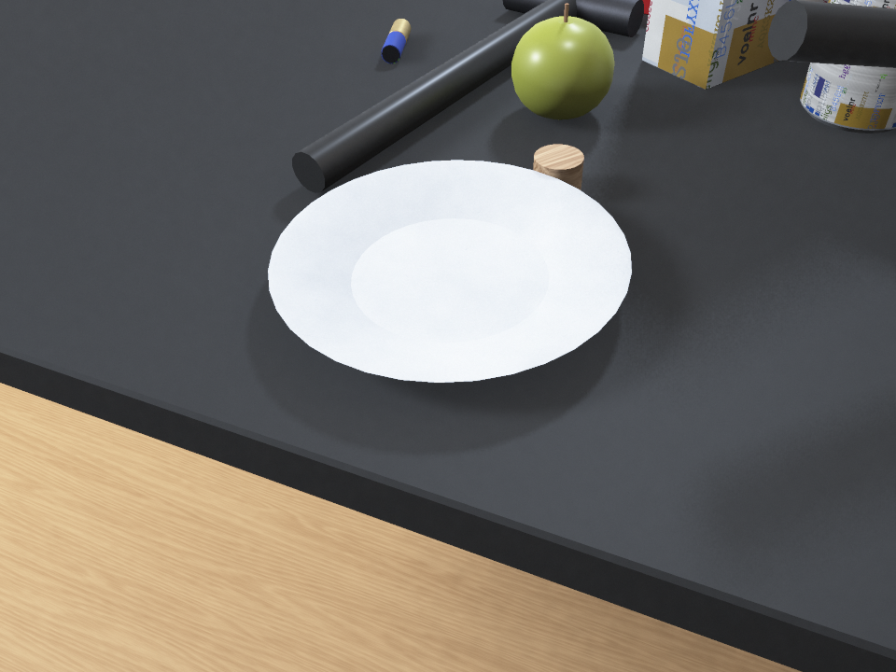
The depth of the battery near (396, 41) exceeds that of the plate near (450, 271) by 7.2 inches.
Depth comparison of the spot at (534, 249) and the hammer near (446, 88): the farther is the hammer near (446, 88).
Along the camera's viewing axis, the spot at (698, 84) is 20.3 inches out.
The spot at (305, 337) lies at roughly 12.7 inches from the camera.
The estimated depth of the spot at (612, 423) from the camera is 12.0 inches.
The image puts the spot at (559, 73) at a depth of 17.7 inches.
In camera coordinates, the spot at (23, 188) has a depth of 17.7 inches.
